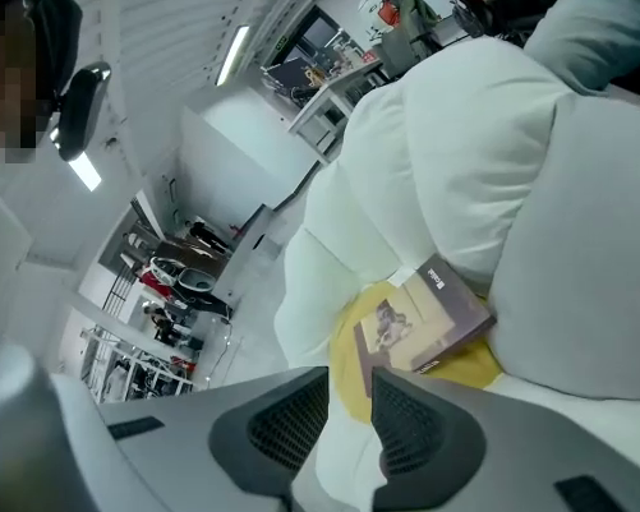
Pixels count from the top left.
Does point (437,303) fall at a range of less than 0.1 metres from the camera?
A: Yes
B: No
B: No
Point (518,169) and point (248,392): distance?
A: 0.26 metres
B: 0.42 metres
A: 0.26 metres
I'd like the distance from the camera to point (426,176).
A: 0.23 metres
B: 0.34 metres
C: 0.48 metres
A: 0.23 metres
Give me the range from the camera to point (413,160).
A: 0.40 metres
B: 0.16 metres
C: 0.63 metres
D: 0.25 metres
D: 0.25 metres
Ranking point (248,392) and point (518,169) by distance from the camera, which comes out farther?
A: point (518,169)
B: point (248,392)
A: point (518,169)
